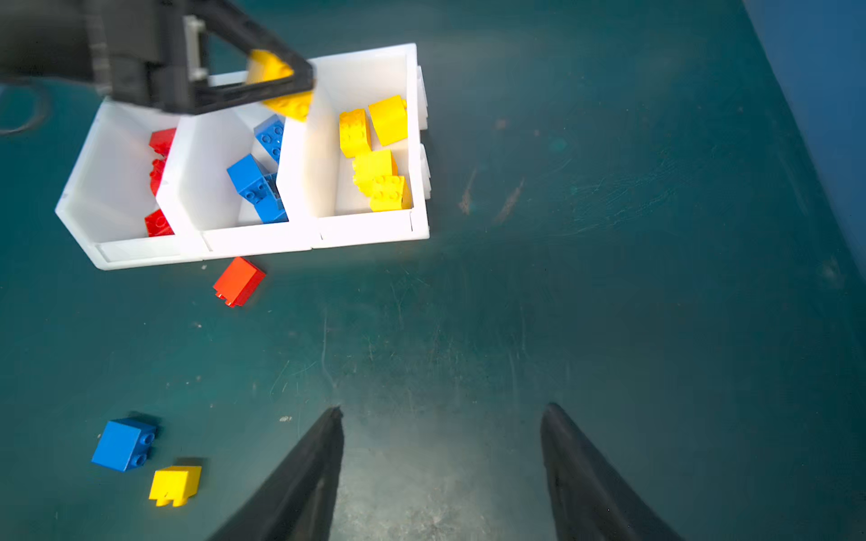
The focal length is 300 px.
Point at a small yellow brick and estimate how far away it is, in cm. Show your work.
Pixel: (374, 164)
Opposite edges: (354, 183), (391, 152)
Span in the image = √((391 − 354)² + (183 − 152)²) = 48 px
Actual span ≈ 4.9 cm
Distance = focal length × actual span ÷ span in the image = 300 × 4.9 ÷ 48 = 30.6 cm
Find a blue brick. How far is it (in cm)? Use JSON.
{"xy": [127, 436], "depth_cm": 27.4}
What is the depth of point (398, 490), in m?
0.25
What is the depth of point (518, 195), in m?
0.32
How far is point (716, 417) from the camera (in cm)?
24.0
